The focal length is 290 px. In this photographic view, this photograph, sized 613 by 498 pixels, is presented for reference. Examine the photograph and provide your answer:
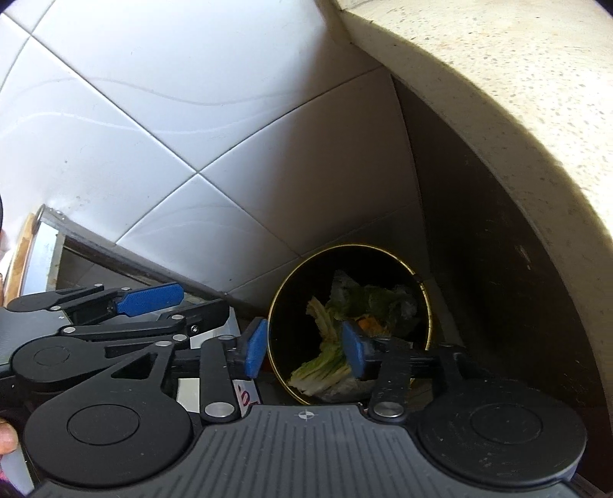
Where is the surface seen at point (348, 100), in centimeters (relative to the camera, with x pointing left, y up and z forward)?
(-4.1, 16.0, 25.6)

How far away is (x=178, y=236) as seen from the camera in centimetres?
36.0

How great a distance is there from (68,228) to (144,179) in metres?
0.117

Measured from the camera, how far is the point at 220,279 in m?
0.475

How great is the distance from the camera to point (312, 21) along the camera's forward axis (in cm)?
17.7

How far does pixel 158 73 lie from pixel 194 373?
233mm

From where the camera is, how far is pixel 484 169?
6.14 inches

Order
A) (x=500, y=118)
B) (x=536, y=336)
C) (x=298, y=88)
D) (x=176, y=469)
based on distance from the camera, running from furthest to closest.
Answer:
(x=298, y=88) > (x=536, y=336) > (x=500, y=118) > (x=176, y=469)

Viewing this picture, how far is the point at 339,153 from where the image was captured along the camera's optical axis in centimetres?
31.5

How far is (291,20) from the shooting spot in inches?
6.83

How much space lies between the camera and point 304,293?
0.448 m

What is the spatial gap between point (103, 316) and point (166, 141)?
0.176m

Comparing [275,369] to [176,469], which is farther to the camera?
[275,369]

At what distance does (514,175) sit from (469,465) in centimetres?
10.8

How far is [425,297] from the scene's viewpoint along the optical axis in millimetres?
314

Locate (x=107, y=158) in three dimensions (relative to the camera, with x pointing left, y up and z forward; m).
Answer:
(0.203, 0.103, 0.227)

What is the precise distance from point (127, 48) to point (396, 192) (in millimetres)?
377

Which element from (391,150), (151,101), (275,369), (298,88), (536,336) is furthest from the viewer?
(275,369)

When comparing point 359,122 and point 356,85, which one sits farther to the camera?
point 359,122

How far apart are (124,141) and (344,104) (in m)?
0.222

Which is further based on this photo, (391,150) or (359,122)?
(391,150)

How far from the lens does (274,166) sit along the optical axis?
309mm

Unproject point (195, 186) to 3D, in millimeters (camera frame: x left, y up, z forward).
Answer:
(126, 83, 301)
